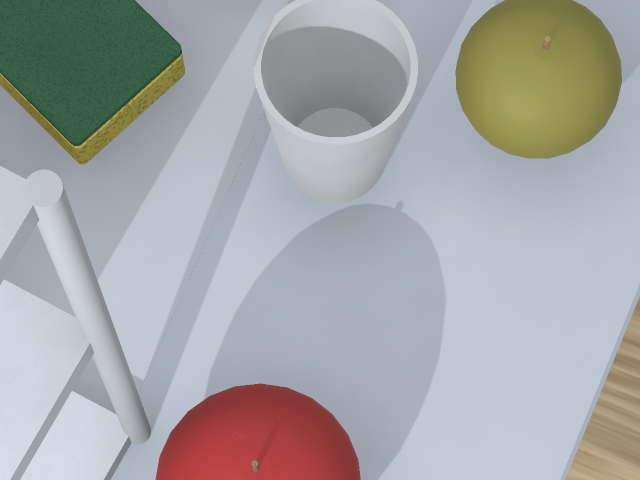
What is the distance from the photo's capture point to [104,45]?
976 mm

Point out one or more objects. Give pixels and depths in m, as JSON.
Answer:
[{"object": "cup", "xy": [335, 92], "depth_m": 0.982}]

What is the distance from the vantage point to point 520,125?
3.100ft

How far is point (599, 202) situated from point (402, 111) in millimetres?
139

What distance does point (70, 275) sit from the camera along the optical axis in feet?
2.315

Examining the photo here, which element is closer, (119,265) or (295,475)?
(295,475)

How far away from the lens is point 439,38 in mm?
1010

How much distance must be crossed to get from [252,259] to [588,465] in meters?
0.637

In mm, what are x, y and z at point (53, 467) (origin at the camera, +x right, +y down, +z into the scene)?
(-111, 95, 940)

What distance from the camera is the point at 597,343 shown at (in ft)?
3.182

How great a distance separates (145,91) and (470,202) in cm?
14.9

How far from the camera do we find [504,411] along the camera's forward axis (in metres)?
0.961

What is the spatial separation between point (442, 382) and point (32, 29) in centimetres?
23.3

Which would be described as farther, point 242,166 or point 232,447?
point 242,166

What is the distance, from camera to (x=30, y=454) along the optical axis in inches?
31.00

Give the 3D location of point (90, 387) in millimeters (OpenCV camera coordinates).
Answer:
(-98, 63, 965)

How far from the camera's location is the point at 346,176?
3.085 feet
